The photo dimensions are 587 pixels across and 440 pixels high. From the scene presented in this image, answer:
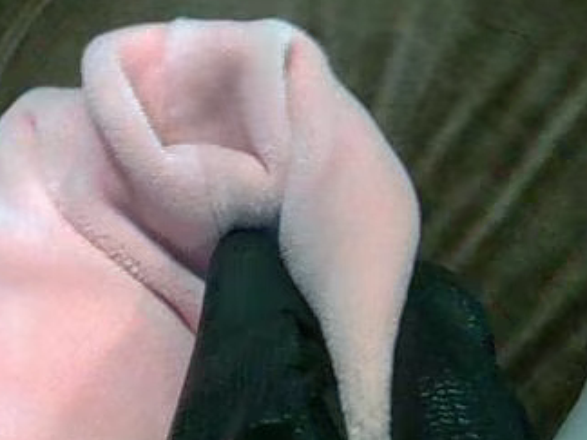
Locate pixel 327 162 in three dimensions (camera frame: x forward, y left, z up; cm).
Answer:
(7.9, -0.4, 0.6)

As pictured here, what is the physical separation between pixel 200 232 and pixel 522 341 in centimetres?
43.7

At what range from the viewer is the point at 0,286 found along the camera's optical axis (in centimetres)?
10.7

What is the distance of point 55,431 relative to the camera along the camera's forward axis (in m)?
0.097

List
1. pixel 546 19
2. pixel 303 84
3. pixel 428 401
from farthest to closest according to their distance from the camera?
pixel 546 19 > pixel 303 84 > pixel 428 401

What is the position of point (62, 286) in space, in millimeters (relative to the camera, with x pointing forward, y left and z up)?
(107, 34, -10)

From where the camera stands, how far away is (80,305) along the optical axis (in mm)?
106

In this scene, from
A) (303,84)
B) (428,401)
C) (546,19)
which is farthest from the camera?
(546,19)

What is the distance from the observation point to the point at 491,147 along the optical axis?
494mm

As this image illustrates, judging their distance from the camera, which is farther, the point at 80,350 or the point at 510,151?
the point at 510,151

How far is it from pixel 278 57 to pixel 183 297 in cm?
3.7

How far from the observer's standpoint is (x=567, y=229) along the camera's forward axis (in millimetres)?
477

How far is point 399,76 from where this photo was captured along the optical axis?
0.502 metres

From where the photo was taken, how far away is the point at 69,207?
0.109 metres

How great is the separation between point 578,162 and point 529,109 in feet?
0.151

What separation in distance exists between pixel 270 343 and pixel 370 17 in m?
0.457

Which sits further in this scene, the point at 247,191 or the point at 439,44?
the point at 439,44

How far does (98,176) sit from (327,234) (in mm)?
47

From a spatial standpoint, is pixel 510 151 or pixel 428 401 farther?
pixel 510 151

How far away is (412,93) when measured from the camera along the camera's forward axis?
0.504 m

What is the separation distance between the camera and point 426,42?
495mm

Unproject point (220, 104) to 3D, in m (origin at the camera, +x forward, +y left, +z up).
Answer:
(0.097, 0.010, 0.015)

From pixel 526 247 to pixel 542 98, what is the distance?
97mm
